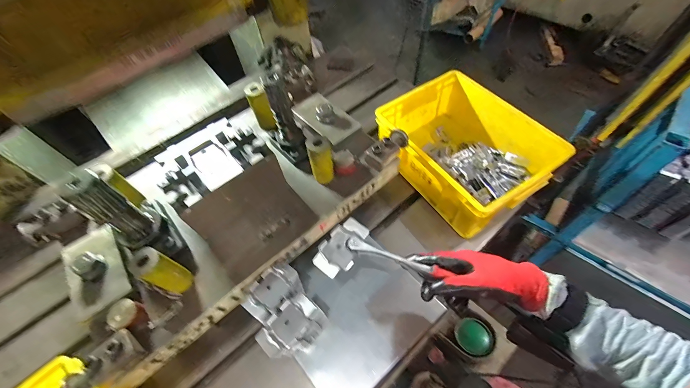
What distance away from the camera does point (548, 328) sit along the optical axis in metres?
0.36

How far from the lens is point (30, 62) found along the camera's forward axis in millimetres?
218

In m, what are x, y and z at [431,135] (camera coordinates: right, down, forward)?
(0.239, -0.161, 0.802)

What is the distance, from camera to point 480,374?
0.60m

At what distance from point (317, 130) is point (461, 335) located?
1.763 feet

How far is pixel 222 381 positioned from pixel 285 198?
1.119 ft

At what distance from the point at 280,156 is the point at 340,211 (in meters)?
0.18

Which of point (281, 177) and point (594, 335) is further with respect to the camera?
point (281, 177)

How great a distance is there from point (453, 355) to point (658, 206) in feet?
2.67

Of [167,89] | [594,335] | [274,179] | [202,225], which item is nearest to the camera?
[594,335]

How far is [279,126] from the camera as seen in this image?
0.56 metres

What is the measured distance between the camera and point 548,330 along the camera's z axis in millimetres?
361

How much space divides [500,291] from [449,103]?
0.58m

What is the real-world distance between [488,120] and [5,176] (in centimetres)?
113.5

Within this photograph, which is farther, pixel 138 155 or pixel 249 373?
pixel 138 155

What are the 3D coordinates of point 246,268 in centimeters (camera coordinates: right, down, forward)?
(-16.6, 12.5, 48.6)

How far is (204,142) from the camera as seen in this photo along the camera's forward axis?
51.8 centimetres

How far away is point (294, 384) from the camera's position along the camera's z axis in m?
0.51

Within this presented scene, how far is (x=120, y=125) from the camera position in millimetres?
1046

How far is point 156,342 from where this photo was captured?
17.07 inches

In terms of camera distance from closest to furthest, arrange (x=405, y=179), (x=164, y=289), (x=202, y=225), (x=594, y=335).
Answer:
1. (x=594, y=335)
2. (x=164, y=289)
3. (x=202, y=225)
4. (x=405, y=179)

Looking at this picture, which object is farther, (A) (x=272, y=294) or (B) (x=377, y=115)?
(B) (x=377, y=115)

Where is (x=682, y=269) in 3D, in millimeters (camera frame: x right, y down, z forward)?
(973, 218, 833)
